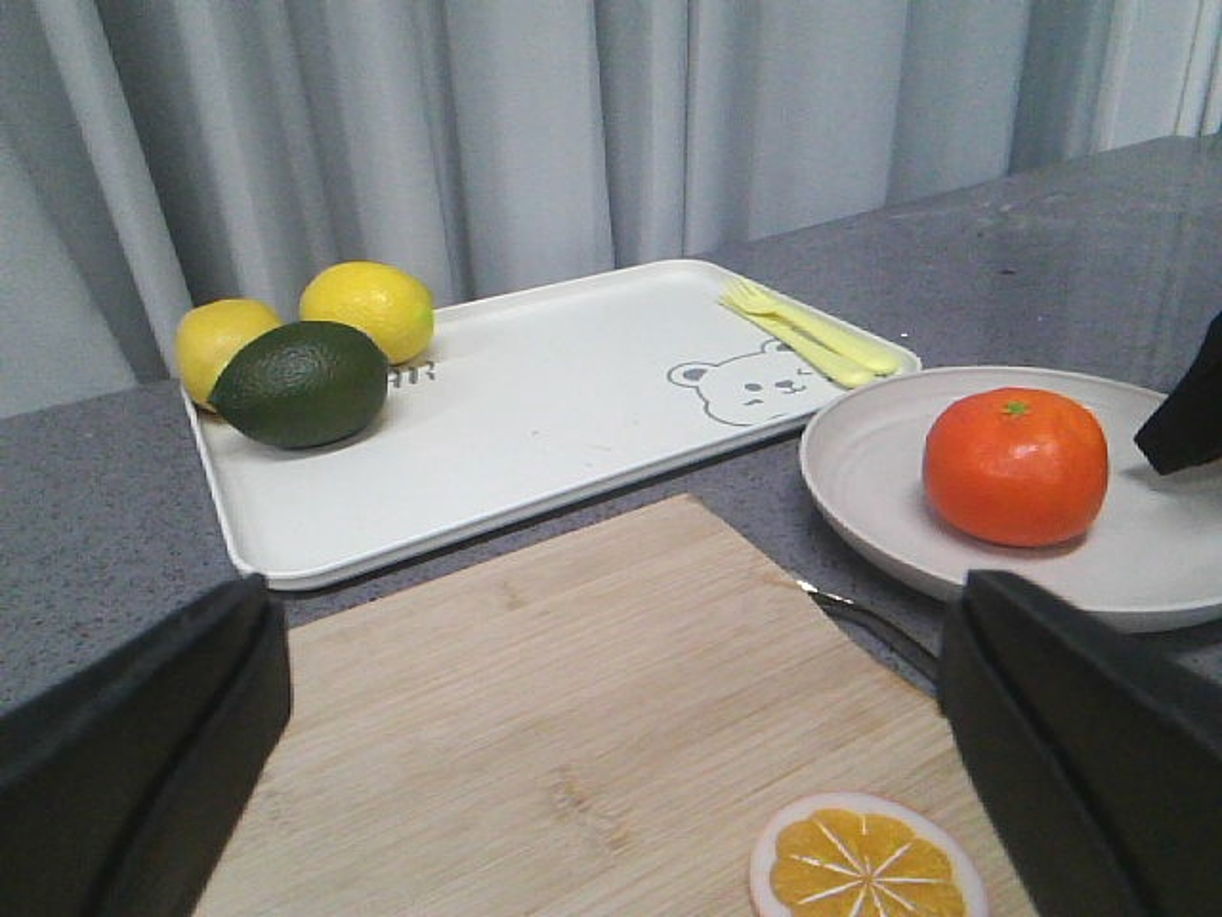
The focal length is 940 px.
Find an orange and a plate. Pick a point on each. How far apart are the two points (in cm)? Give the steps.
Orange: at (1016, 457), depth: about 37.5 cm
Plate: at (1142, 572), depth: about 38.0 cm
Difference in the image plane: about 6.9 cm
Depth difference = 38.0 - 37.5 = 0.5 cm
Distance = sqrt(difference in the image plane^2 + depth difference^2) = sqrt(6.9^2 + 0.5^2) = 6.9 cm
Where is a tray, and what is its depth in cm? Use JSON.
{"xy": [554, 396], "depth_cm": 52.7}
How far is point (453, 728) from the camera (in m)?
0.297
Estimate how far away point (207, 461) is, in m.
0.451
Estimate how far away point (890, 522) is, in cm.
41.0
